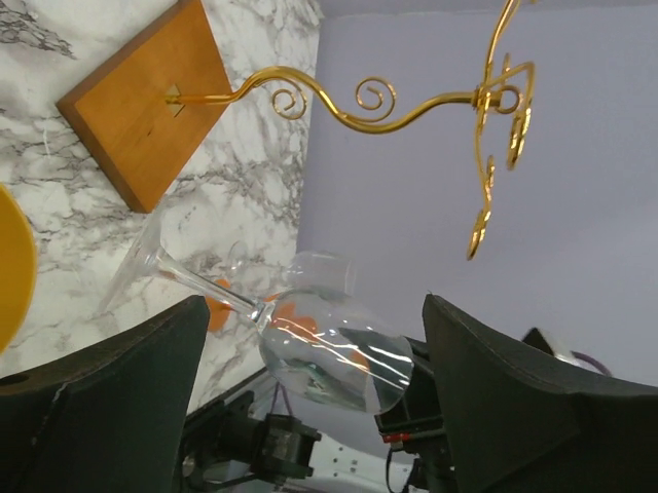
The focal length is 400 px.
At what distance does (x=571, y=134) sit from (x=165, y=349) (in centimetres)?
84.1

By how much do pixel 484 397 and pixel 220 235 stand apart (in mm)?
511

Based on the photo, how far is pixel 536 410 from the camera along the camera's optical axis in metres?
0.067

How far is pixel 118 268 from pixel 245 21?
0.389 m

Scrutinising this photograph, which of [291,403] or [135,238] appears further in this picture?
[291,403]

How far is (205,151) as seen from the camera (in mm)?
503

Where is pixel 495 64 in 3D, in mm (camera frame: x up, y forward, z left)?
(367, 781, -318)

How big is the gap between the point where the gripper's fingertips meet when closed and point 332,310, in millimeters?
96

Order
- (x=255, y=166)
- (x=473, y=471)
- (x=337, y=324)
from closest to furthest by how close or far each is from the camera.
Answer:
(x=473, y=471) < (x=337, y=324) < (x=255, y=166)

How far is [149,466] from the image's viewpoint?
0.333 feet

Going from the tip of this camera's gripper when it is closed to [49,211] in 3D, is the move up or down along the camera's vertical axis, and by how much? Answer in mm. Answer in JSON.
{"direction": "up", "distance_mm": 51}

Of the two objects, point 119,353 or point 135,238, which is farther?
point 135,238

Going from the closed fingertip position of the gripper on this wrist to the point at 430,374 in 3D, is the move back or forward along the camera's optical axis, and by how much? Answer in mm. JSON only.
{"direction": "forward", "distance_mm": 142}

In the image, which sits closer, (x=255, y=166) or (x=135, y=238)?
(x=135, y=238)

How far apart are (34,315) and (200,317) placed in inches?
9.99

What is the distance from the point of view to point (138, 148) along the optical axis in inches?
14.54

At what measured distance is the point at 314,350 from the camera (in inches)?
9.24

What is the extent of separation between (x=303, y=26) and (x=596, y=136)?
58.2cm

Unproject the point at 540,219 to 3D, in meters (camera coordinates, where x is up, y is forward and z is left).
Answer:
(0.061, 0.762, -0.395)

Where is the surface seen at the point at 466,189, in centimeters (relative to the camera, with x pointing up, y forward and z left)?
(12.3, 80.0, -26.6)

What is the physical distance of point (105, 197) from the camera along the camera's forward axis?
1.196 ft

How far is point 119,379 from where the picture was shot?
0.288 feet

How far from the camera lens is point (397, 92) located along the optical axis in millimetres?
835

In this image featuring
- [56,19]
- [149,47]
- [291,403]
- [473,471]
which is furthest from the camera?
[291,403]

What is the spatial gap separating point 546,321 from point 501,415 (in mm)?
782

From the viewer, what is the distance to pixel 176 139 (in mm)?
418

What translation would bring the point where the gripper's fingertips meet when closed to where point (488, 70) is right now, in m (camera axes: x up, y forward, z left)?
(0.158, 0.157, -0.127)
